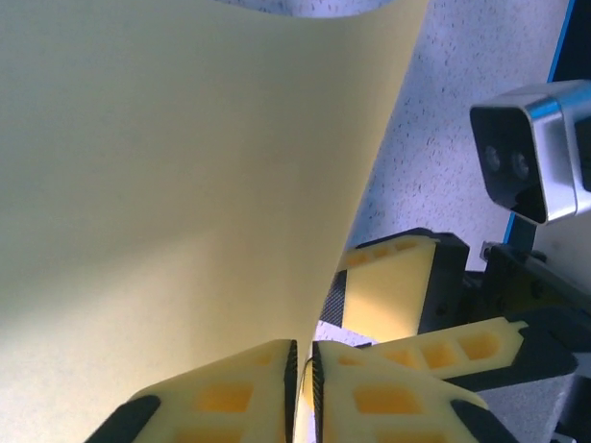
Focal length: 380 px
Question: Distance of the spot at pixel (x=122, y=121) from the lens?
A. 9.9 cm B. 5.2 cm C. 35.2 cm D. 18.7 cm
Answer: A.

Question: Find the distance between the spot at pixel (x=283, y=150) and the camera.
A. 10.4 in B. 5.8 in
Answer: B.

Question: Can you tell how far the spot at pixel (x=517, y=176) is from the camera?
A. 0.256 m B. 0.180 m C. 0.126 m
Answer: C.

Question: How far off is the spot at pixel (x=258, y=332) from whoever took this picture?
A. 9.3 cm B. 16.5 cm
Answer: B.

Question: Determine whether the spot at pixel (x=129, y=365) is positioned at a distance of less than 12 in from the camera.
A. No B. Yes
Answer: B.

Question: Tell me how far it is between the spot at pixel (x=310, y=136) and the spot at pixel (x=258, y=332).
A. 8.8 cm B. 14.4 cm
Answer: A.

